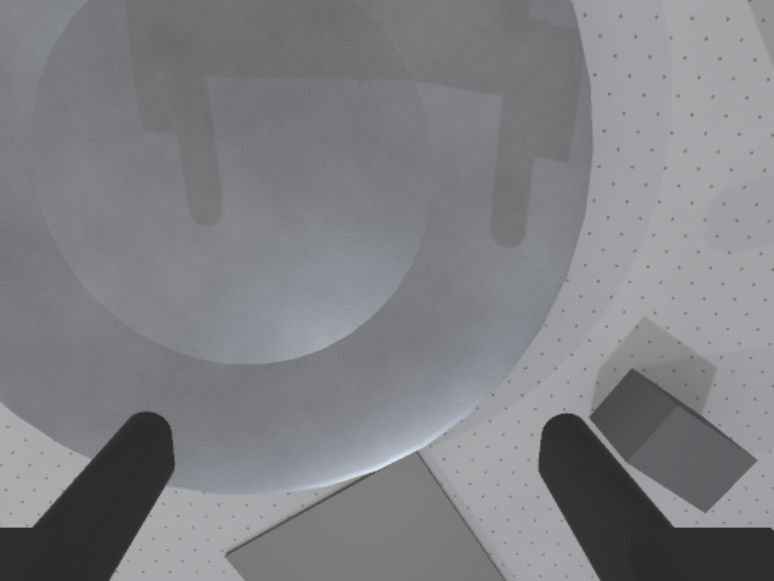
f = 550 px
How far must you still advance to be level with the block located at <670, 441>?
5.2cm
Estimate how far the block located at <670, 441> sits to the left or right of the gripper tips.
right: 12.0cm
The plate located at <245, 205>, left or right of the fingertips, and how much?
left: 4.4cm
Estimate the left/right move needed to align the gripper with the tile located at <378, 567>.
right: 0.9cm
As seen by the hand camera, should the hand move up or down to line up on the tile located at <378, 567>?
down
